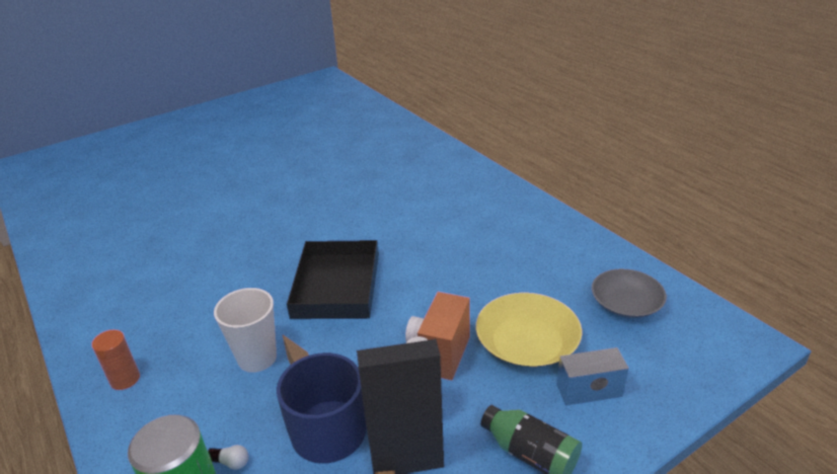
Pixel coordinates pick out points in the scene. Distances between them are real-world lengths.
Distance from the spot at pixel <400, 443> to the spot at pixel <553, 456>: 17.2 centimetres
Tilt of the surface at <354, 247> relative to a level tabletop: 90°
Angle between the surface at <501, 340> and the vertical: 90°
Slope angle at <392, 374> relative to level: 90°
